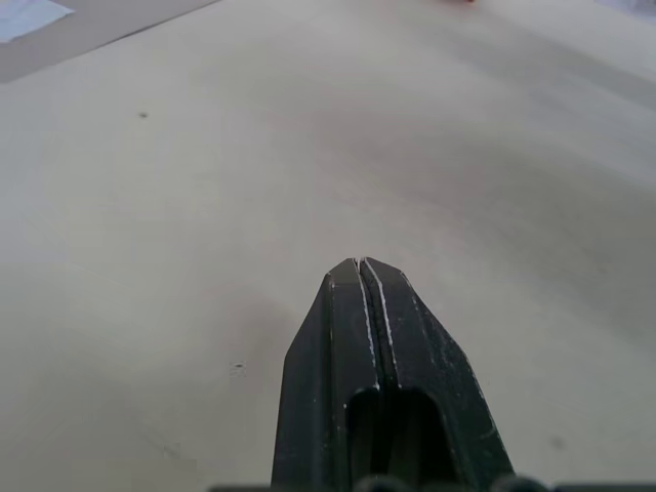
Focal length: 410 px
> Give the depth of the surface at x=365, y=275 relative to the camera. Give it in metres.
0.08 m
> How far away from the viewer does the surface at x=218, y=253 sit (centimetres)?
14 cm
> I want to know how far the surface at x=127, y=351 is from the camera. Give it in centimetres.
12 cm
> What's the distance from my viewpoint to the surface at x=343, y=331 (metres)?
0.07 m
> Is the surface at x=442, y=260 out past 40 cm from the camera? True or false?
False
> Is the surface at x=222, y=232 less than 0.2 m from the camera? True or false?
True
